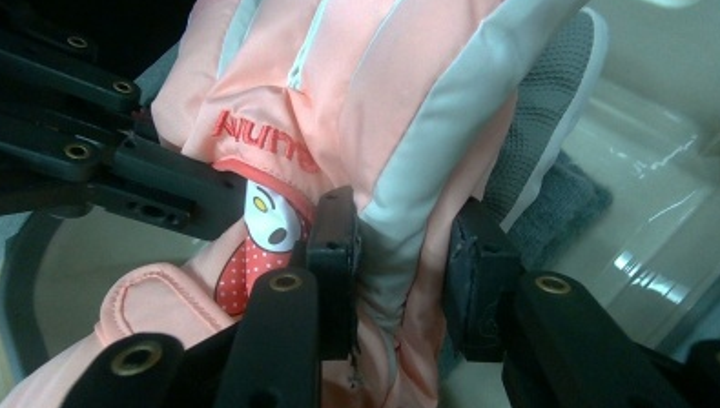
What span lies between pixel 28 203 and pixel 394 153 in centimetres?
8.5

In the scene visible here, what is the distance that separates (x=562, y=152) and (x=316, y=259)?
0.480 feet

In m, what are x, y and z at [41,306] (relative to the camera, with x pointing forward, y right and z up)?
(0.164, -0.134, -0.043)

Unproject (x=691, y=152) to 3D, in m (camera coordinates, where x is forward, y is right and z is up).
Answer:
(0.170, 0.142, 0.022)

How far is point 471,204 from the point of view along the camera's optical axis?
9.2cm

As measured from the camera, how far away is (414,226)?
85 millimetres

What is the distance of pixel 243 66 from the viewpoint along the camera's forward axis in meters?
0.094

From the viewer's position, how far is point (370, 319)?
0.090 meters

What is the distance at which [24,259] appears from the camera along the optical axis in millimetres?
168

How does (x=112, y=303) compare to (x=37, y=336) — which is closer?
(x=112, y=303)

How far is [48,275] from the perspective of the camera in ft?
0.567

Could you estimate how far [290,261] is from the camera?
84 mm

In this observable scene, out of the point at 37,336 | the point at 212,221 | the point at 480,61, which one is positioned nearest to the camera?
the point at 480,61

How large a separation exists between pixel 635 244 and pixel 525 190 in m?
0.084

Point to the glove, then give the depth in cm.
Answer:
(372, 86), 8.0 cm

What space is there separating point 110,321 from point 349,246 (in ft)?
0.195

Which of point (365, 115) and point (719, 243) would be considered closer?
point (365, 115)

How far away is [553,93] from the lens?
0.382 ft
